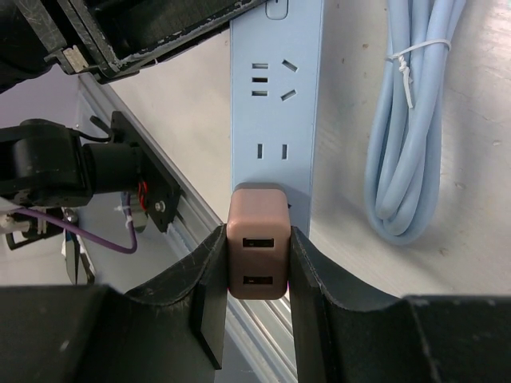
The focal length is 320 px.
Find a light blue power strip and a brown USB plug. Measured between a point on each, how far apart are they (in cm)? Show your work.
Light blue power strip: at (275, 39), depth ≈ 14.5 cm
Brown USB plug: at (258, 223), depth ≈ 12.5 cm
Difference across the image ≈ 8.4 cm
Depth difference = 14.5 − 12.5 = 2.0 cm
Straight-line distance = √(difference across the image² + depth difference²) = √(8.4² + 2.0²) = 8.6 cm
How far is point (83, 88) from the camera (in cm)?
56.5
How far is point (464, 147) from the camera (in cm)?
15.2
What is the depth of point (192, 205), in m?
0.343
